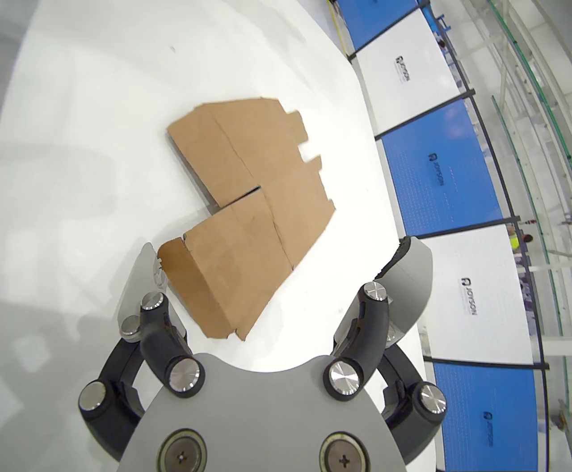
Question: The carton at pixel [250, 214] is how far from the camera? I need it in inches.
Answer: The camera is 6.8 inches from the carton at pixel [250, 214].

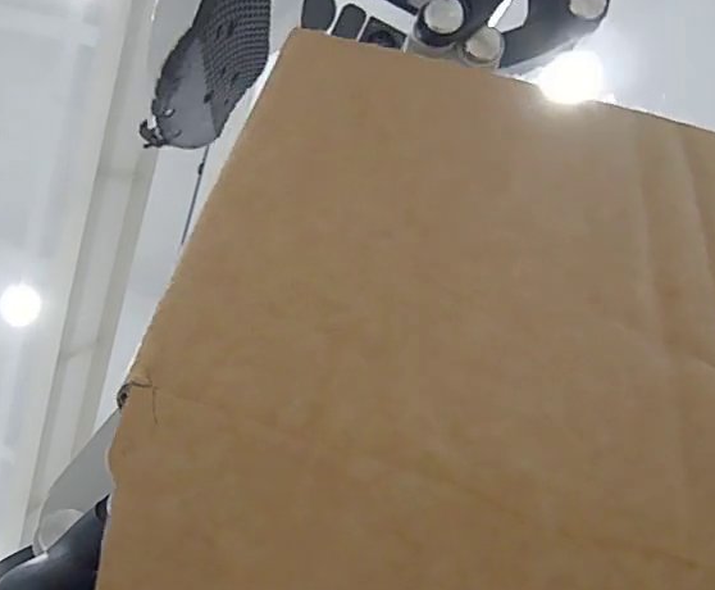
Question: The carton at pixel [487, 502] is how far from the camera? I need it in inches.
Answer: The camera is 2.7 inches from the carton at pixel [487, 502].

